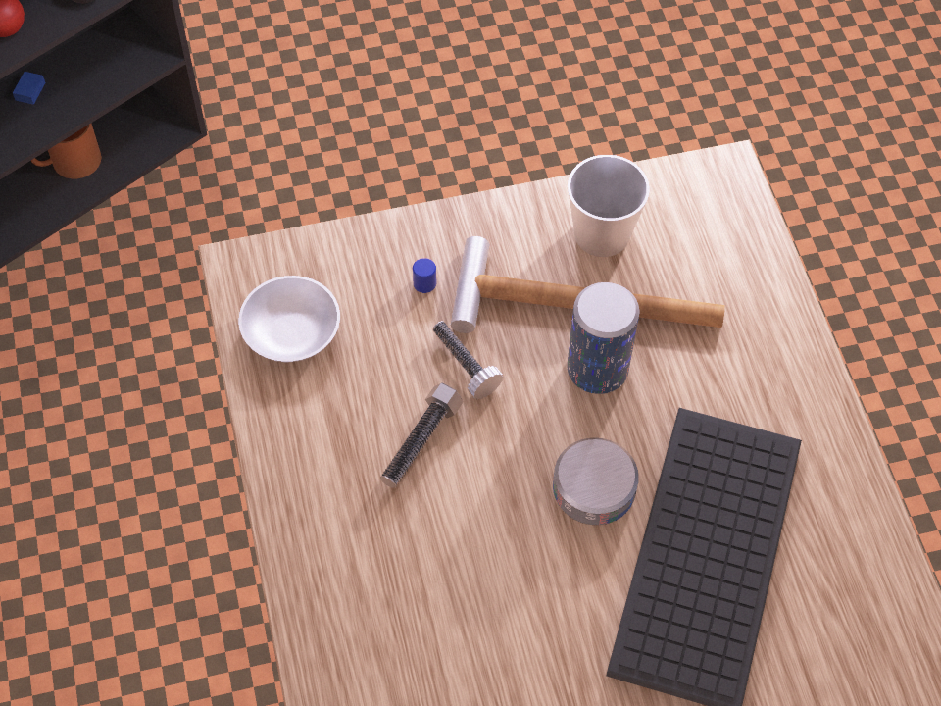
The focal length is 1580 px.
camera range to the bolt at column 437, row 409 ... 1.6 meters
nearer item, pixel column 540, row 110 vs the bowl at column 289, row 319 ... The bowl at column 289, row 319
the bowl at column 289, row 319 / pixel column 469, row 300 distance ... 0.2 meters
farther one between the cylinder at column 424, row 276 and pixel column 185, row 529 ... Pixel column 185, row 529
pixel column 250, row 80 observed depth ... 3.1 meters
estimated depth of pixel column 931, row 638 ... 1.5 meters
